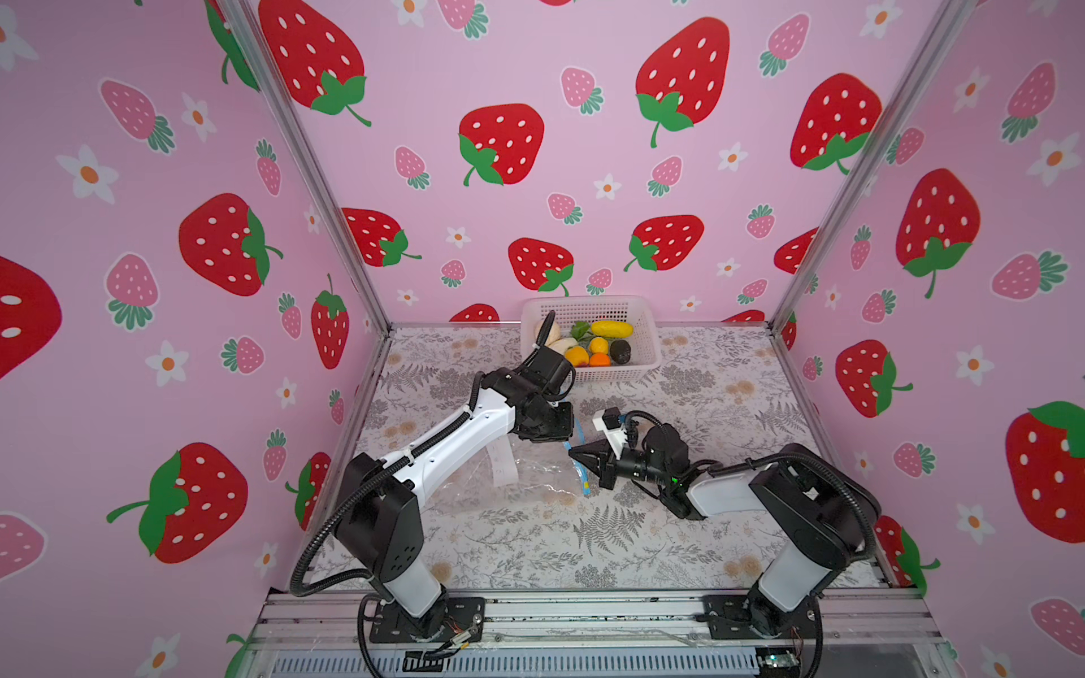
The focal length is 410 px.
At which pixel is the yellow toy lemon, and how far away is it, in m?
(598, 346), 1.133 m
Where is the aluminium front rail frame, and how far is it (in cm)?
(884, 632), 74.2 cm
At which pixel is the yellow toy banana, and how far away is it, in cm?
(607, 329), 116.8 cm
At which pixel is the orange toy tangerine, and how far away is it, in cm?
(598, 359), 111.0 cm
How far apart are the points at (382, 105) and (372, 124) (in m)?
0.05
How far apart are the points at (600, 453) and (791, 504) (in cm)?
35.4
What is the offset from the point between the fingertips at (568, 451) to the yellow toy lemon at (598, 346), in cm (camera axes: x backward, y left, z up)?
-30.0, -8.9, 22.7
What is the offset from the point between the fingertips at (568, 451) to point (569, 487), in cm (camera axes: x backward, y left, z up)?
-0.7, -0.2, -7.5
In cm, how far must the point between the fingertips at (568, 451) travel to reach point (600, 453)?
7.9
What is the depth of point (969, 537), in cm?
67.8
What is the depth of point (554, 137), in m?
0.88
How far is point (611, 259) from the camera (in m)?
1.11
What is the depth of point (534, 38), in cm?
74.6
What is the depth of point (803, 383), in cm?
115.6
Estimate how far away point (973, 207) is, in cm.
67.9
